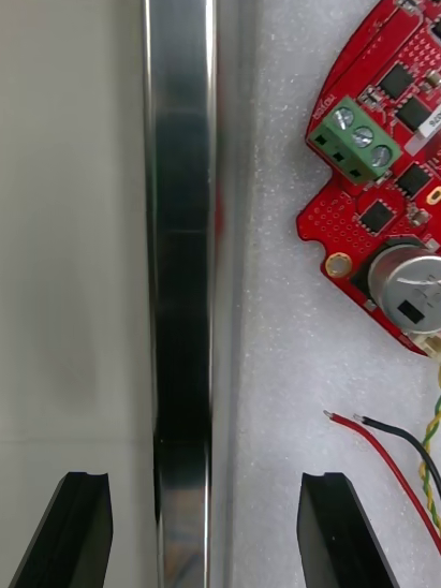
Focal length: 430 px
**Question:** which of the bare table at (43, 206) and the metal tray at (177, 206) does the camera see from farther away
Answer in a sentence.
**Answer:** Between the bare table at (43, 206) and the metal tray at (177, 206), the greater distance from the camera belongs to the bare table.

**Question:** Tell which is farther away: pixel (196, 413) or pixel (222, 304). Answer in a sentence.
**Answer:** Between pixel (196, 413) and pixel (222, 304), the one lying at greater depth is pixel (222, 304).

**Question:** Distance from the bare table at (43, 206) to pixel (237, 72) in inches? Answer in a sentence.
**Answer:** The distance from pixel (237, 72) to the bare table at (43, 206) is 2in.

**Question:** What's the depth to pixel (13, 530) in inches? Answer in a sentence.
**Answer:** The camera sees pixel (13, 530) at a depth of 5in.

